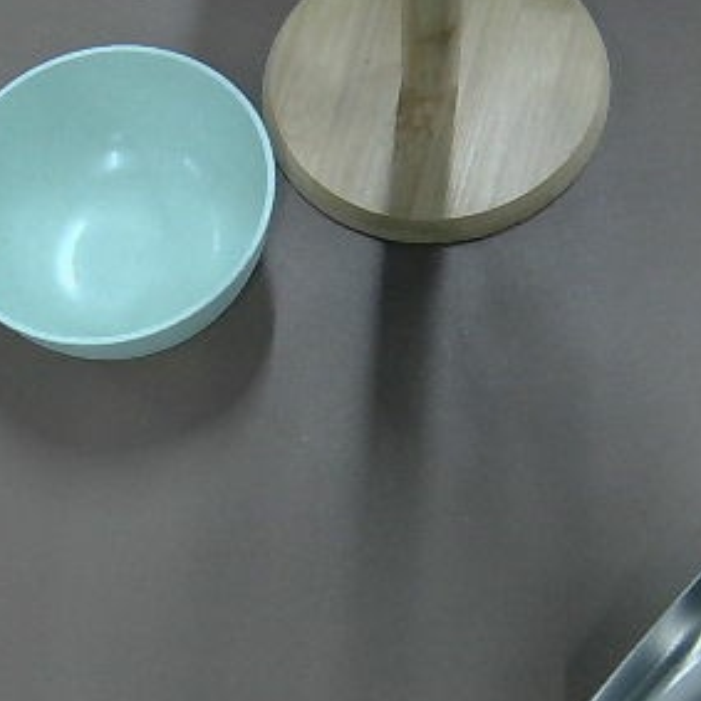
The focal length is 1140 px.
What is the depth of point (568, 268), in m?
0.480
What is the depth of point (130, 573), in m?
0.463
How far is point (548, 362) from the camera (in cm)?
46.8
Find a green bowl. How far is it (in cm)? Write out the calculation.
Position in the image: (105, 206)
Endpoints: (38, 340), (179, 56)
Size in pixels = sqrt((179 - 38)^2 + (340 - 56)^2) = 317 px
Real size ≈ 13.0 cm
Depth = focal length * real size / size in pixels = 1140 * 13.0 / 317 = 46.8 cm
